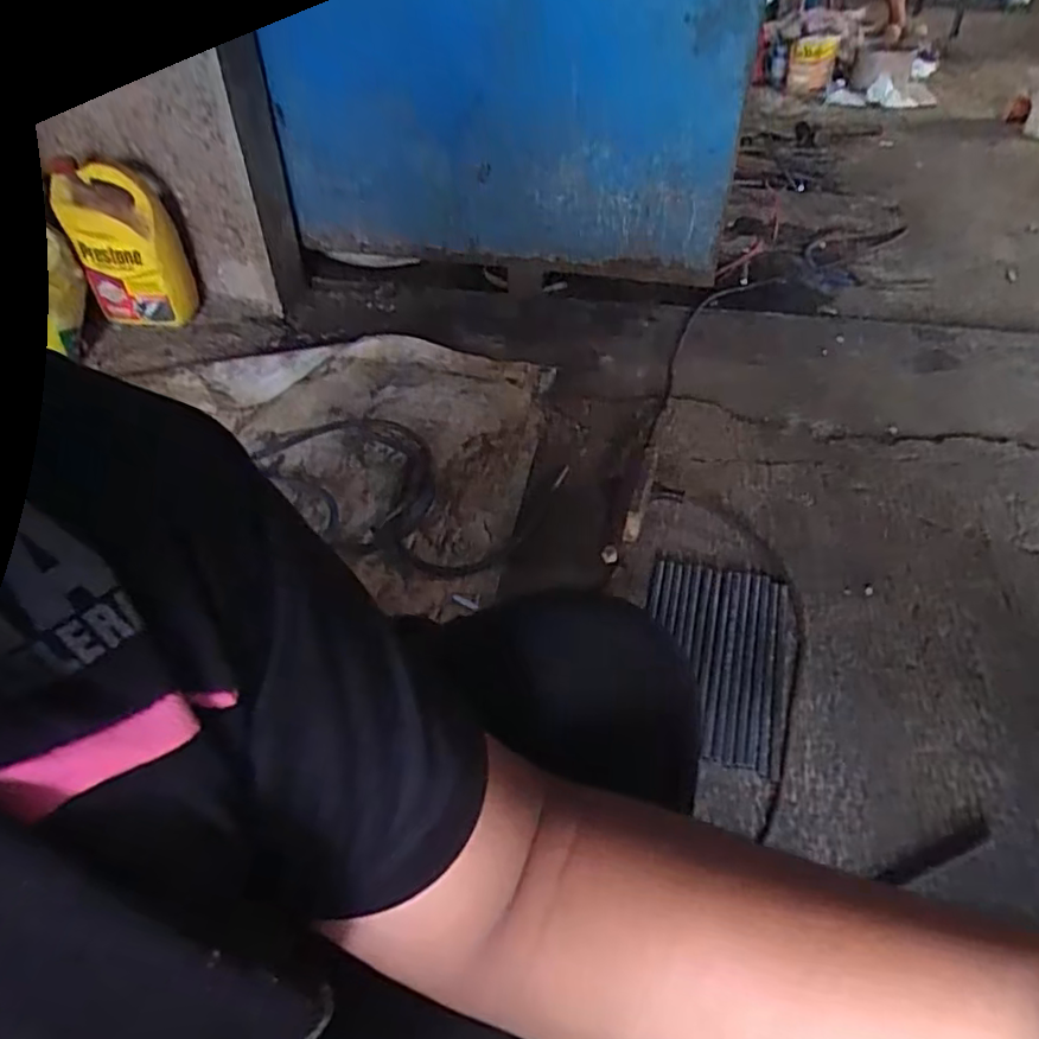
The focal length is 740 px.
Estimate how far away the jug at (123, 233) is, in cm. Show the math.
Edge pixels: (88, 159), (170, 327)
Real span: about 35.5 cm
Apparent span = sqrt((170 - 88)^2 + (327 - 159)^2) = 187 px
Distance = focal length * real span / apparent span = 740 * 35.5 / 187 = 140.5 cm
